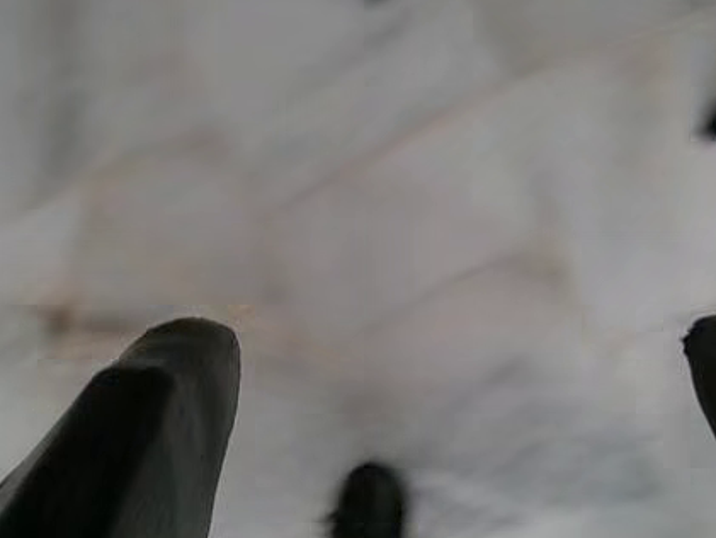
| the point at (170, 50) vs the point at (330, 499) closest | point at (330, 499) |
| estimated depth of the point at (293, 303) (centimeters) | 68.2 |
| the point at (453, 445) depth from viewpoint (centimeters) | 66.3 |
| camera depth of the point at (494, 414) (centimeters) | 66.2 |
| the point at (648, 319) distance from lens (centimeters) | 65.8 |
